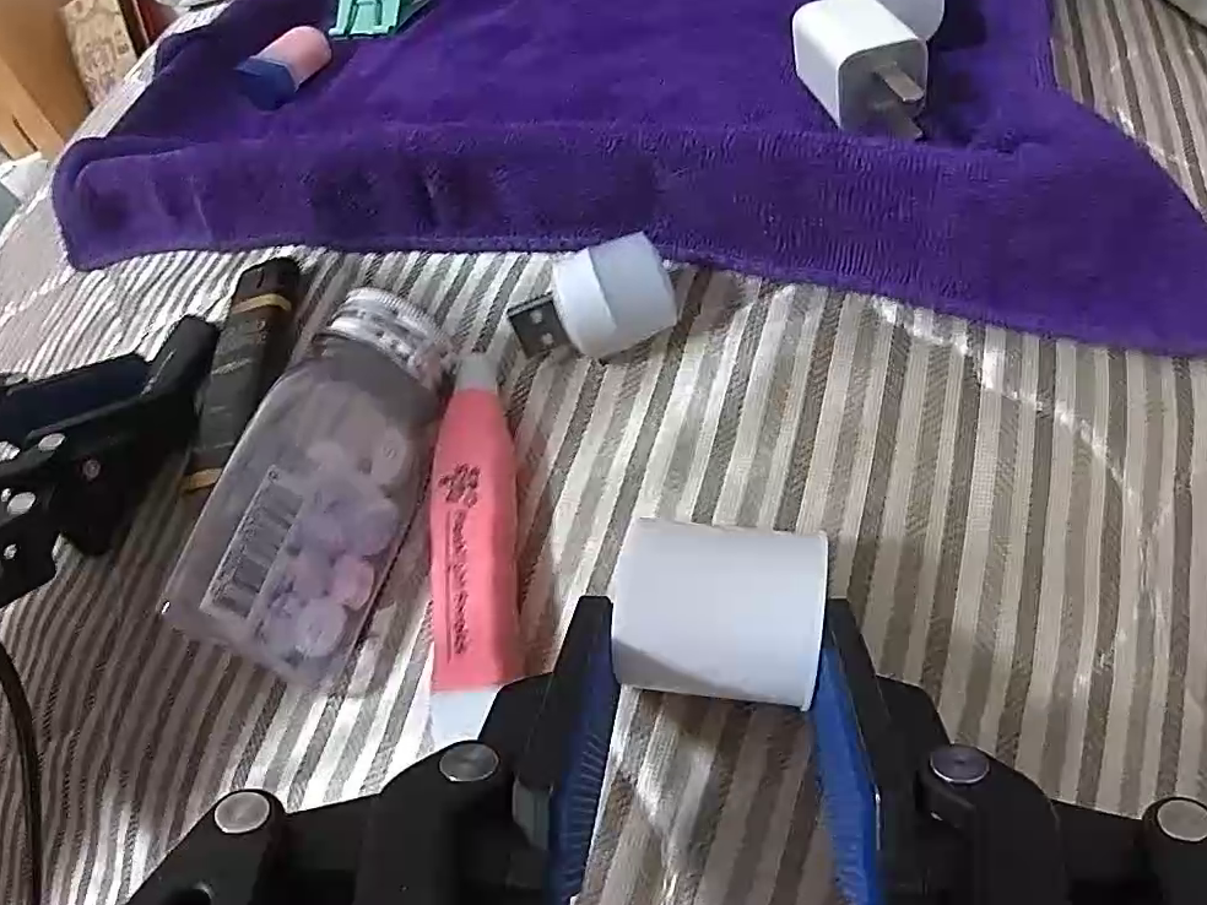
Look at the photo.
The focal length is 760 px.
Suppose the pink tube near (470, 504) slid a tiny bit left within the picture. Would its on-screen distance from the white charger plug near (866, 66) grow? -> Yes.
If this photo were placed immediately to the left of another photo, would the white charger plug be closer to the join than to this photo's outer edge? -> Yes.
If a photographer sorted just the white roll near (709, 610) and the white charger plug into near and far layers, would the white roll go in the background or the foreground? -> The foreground.
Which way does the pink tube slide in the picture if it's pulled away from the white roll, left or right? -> Left.
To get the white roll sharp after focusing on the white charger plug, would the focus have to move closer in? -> Yes.
